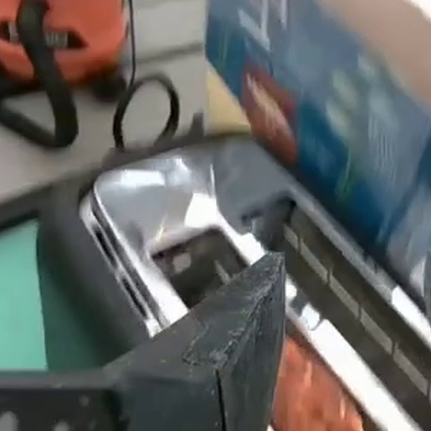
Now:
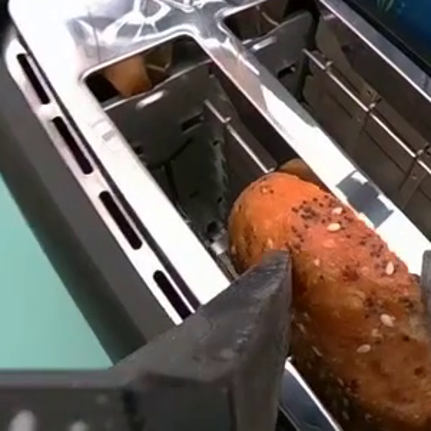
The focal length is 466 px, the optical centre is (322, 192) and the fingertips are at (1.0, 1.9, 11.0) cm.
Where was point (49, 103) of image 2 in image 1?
[117, 268]
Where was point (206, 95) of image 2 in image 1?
[220, 256]
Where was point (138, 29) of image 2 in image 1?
[184, 220]
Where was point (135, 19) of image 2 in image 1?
[181, 213]
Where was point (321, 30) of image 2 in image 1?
[296, 214]
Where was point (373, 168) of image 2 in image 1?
[329, 310]
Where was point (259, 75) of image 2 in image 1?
[259, 247]
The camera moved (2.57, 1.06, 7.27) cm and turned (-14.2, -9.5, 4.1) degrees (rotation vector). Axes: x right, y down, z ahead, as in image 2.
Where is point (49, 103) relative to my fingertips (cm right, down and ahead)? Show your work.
Match in image 1: (117, 268)
Lens distortion: small
With the camera's turn undone = (117, 268) rotated by (14.2, 9.5, -4.1) degrees = (207, 161)
Parallax in x = 207 - 49 = 158 px
Pixels from centre = 207 - 322 = -115 px
Depth = (focal length · move right - pixels from centre · move ahead) / parallax = (466 · 2.57 - (-115) · 7.27) / 158 = (1197.62 - (-836.05)) / 158 = 2033.67 / 158 = 12.9 cm
Right of the camera = (x - centre x) · depth / focal length = (49 - 322) · 12.9 / 466 = -7.6 cm
Down from the camera = (y - centre y) · depth / focal length = (103 - 192) · 12.9 / 466 = -2.5 cm
From the fingertips = (right, down, depth) - fingertips = (-7.6, -2.5, 12.9) - (1.0, 1.9, 11.0) = (-8.6, -4.4, 1.9) cm
Between the fingers? no
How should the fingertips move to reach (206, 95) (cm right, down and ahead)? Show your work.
Match in image 1: (220, 256)
Lens distortion: small
With the camera's turn undone = (220, 256) rotated by (14.2, 9.5, -4.1) degrees = (300, 144)
Parallax in x = 300 - 206 = 94 px
Pixels from centre = 300 - 322 = -22 px
Depth = (focal length · move right - pixels from centre · move ahead) / parallax = (466 · 2.57 - (-22) · 7.27) / 94 = (1197.62 - (-159.94)) / 94 = 1357.56 / 94 = 14.4 cm
Right of the camera = (x - centre x) · depth / focal length = (206 - 322) · 14.4 / 466 = -3.6 cm
Down from the camera = (y - centre y) · depth / focal length = (95 - 192) · 14.4 / 466 = -3.0 cm
From the fingertips = (right, down, depth) - fingertips = (-3.6, -3.0, 14.4) - (1.0, 1.9, 11.0) = (-4.6, -4.9, 3.4) cm
Between the fingers? no
